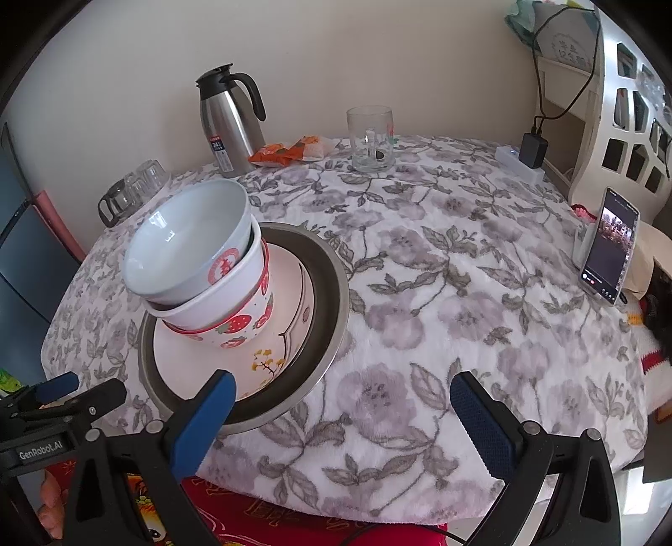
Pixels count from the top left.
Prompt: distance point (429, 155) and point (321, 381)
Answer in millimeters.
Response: About 474mm, straight-line.

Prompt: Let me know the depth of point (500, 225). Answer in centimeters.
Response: 31cm.

